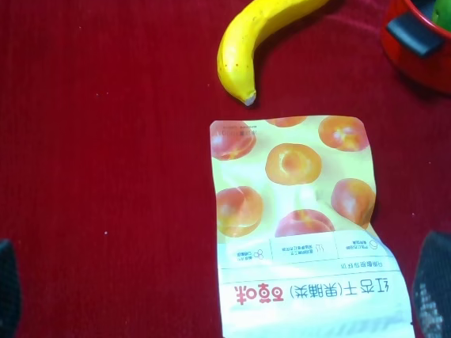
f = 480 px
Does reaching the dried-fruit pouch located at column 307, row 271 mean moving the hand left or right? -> The dried-fruit pouch located at column 307, row 271? right.
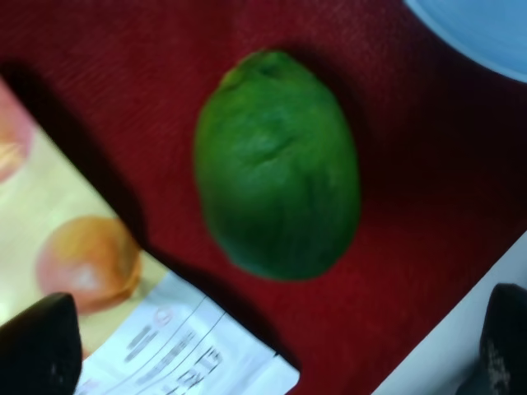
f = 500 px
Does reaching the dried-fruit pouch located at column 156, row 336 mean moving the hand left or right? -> The dried-fruit pouch located at column 156, row 336? left.
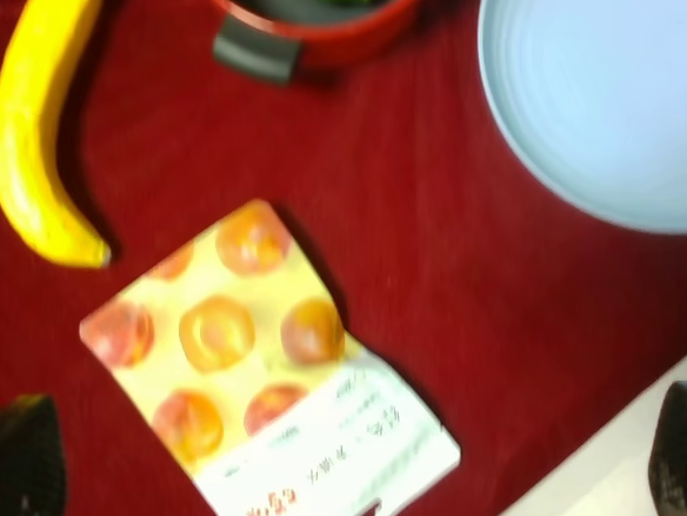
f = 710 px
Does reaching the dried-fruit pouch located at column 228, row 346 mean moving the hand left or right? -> The dried-fruit pouch located at column 228, row 346? left.
